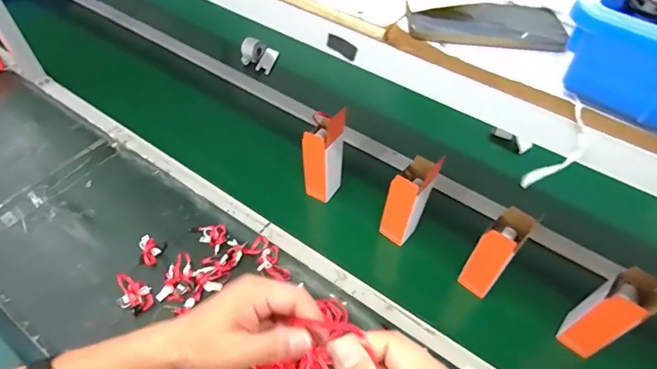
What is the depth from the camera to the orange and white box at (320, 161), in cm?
92.7
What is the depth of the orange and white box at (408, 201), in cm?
84.1
